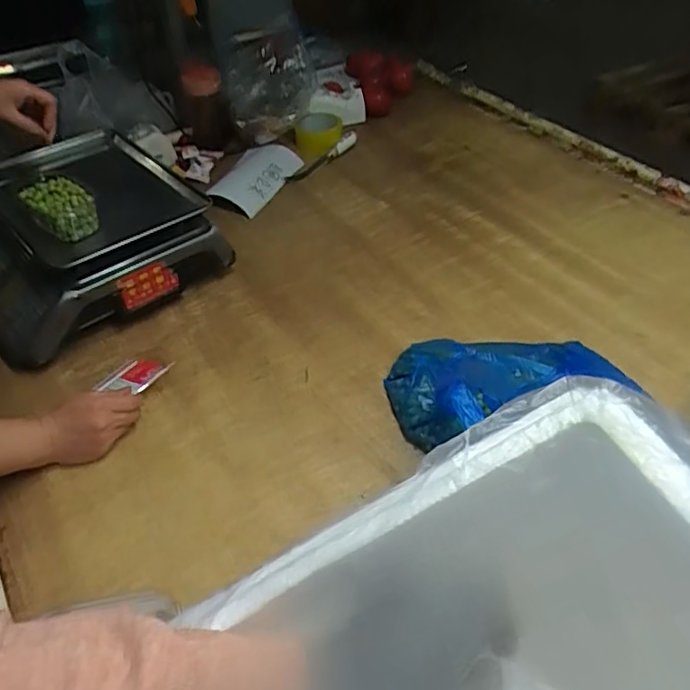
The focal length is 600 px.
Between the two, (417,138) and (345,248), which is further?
(417,138)

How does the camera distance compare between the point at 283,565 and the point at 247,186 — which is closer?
the point at 283,565

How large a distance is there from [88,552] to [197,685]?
0.383m

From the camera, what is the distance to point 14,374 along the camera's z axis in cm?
80.1

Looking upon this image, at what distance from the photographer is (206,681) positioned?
0.968ft

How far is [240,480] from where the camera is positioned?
0.692m

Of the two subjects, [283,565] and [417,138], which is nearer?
[283,565]

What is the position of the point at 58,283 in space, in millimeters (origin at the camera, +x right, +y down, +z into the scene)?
(-372, -80, 777)

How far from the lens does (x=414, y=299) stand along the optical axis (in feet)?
2.919

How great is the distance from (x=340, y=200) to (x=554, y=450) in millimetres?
832

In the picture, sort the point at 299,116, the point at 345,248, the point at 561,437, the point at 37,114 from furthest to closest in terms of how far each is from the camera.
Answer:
the point at 299,116 > the point at 345,248 > the point at 37,114 > the point at 561,437

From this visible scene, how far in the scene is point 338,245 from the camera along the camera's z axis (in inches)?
39.60

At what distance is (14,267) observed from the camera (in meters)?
0.857

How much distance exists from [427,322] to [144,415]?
1.312ft

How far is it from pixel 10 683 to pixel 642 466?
1.034 ft

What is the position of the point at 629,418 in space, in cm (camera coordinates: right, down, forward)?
(15.5, 4.0, 32.7)

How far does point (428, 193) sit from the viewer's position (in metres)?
1.103

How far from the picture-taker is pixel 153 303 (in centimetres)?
86.0

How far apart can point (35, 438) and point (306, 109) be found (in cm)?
86.2

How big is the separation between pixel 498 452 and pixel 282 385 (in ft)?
1.574

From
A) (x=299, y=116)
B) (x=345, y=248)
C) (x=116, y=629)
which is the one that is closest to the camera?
(x=116, y=629)

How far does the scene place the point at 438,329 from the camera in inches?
32.87

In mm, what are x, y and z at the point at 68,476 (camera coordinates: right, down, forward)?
(-317, 150, 685)
